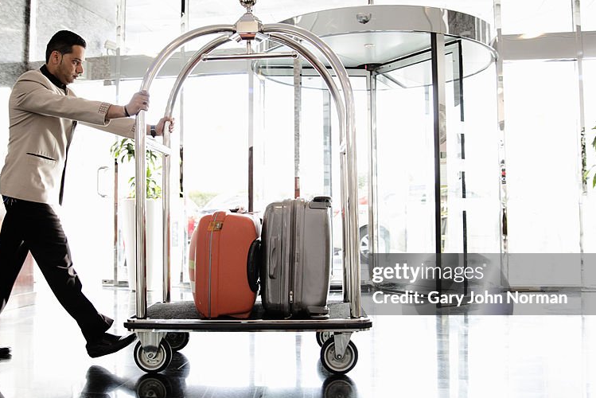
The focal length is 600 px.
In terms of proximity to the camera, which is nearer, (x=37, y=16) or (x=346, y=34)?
(x=346, y=34)

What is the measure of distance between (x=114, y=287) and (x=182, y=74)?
4.36 meters

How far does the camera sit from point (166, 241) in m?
2.68

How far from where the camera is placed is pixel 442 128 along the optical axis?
506 cm

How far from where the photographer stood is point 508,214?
5974 mm

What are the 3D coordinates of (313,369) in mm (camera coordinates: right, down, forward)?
(62, 705, 2476)

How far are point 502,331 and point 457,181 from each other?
203cm

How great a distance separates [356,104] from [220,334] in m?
2.80

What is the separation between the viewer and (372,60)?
528 cm

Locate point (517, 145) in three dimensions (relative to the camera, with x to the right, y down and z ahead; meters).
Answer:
(2.23, -0.55, 6.14)

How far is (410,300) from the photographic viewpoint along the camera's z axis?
4.79m

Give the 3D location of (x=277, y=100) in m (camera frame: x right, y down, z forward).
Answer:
(-0.20, -0.94, 5.67)

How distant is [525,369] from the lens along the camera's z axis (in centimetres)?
249

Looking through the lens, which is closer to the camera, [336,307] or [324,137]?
[336,307]

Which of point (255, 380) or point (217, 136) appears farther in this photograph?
point (217, 136)

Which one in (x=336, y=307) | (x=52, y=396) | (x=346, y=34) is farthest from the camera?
(x=346, y=34)

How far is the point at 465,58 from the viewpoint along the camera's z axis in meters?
5.15

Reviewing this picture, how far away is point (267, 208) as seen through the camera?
2305 millimetres

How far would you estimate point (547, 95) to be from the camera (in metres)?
6.13

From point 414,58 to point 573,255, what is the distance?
8.55ft

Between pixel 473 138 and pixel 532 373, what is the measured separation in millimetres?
3420

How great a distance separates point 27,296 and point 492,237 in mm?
4192

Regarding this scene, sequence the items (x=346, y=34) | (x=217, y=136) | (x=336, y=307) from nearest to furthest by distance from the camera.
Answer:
(x=336, y=307)
(x=346, y=34)
(x=217, y=136)
